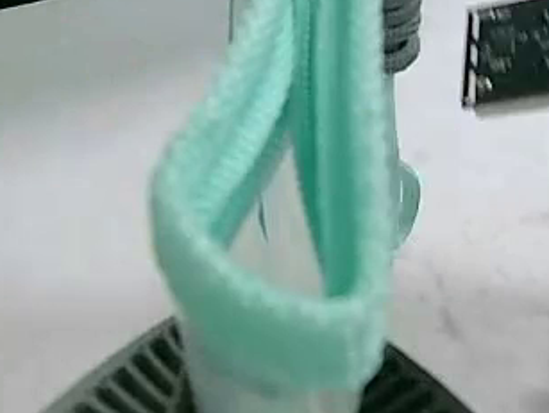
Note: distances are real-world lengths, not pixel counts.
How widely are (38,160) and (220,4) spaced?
157 mm

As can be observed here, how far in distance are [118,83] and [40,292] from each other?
14.4 centimetres

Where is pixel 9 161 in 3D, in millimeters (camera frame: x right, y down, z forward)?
(-137, -23, 422)

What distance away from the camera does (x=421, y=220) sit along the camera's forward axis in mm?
370

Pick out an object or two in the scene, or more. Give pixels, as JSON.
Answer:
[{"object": "clear pouch", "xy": [308, 72]}]

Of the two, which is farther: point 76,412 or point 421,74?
point 421,74

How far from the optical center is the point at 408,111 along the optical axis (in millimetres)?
420

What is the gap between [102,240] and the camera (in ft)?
1.248

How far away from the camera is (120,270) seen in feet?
1.204

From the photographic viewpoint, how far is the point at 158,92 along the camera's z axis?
449mm

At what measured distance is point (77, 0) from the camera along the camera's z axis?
1.695 feet

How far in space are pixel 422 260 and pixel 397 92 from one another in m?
0.114

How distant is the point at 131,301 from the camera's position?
356 mm

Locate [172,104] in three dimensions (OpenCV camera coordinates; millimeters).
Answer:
(-56, -56, 441)

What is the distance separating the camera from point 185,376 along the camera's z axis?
11.1cm

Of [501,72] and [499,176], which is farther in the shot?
[499,176]

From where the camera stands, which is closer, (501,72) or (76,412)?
(76,412)

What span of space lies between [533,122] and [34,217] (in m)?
0.253
